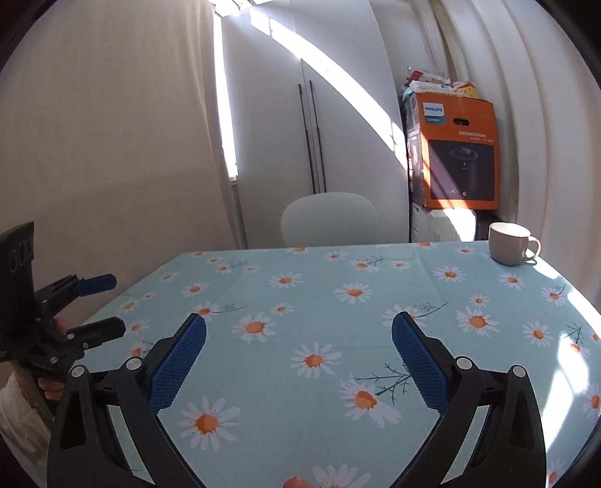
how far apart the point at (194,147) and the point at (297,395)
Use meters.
Around 0.868 meters

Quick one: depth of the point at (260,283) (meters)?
Around 0.424 meters

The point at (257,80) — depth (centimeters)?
Around 107.4 centimeters

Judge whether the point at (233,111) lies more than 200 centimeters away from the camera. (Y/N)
N

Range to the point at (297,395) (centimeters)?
Around 19.2 centimeters

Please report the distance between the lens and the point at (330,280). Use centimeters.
Around 39.9 centimeters

